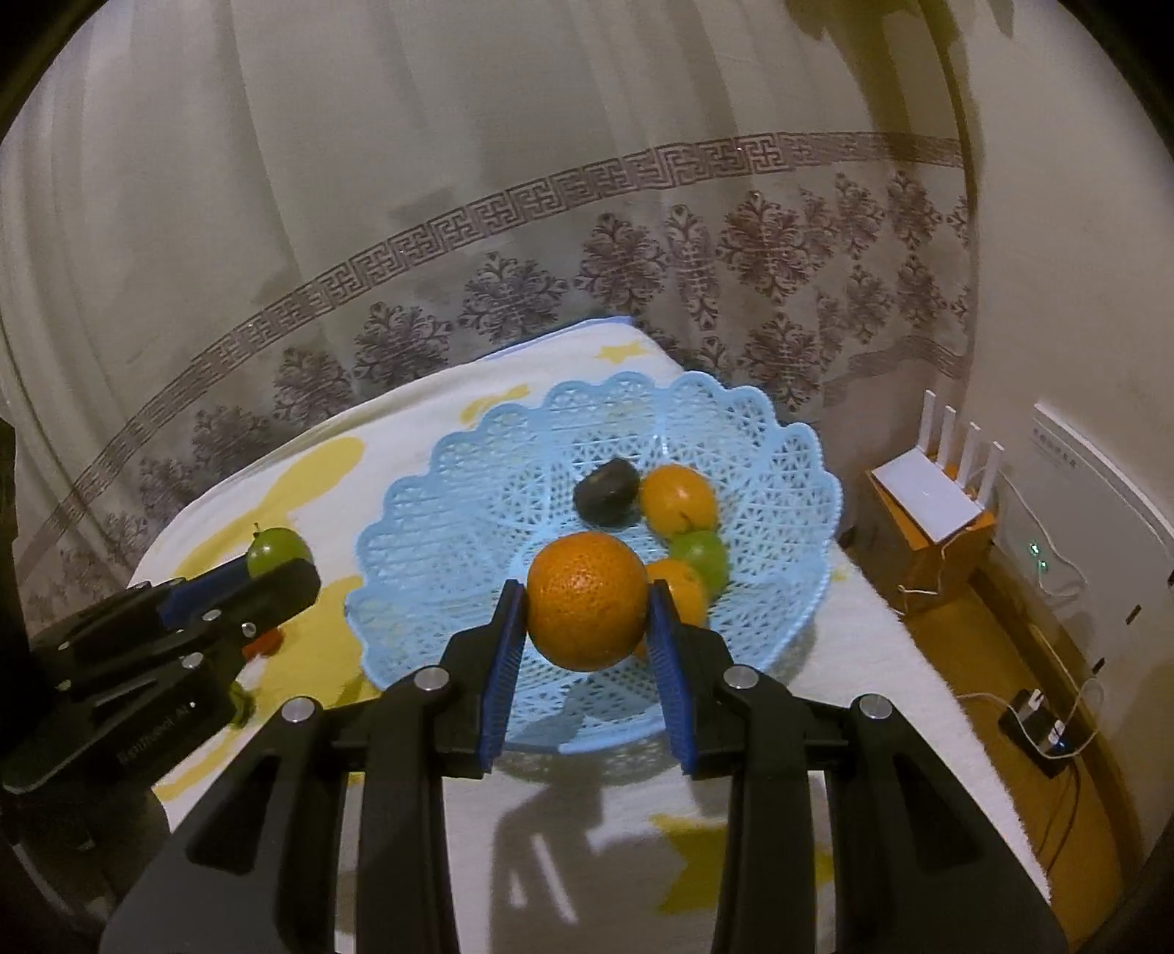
The horizontal direction the light blue basket at (462, 528) must move in the image to reach the green fruit at (698, 548) is right.
toward the orange at (585, 584), the camera-relative depth direction for the dark round fruit at (605, 494): closer
toward the light blue basket at (462, 528), the camera-relative depth direction for the orange at (585, 584): farther
Compared with the orange at (585, 584), the green fruit at (698, 548) is, in distance from the camera, farther.
